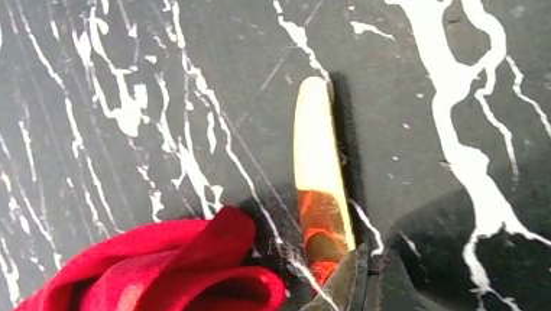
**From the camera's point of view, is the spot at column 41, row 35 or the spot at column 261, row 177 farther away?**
The spot at column 41, row 35

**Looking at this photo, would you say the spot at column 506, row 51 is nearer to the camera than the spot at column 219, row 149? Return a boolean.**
True

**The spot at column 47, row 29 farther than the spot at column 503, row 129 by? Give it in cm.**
13 cm

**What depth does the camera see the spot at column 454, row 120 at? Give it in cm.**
12 cm

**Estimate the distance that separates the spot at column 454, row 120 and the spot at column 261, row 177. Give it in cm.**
7 cm

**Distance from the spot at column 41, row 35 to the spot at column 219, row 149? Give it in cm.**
10 cm

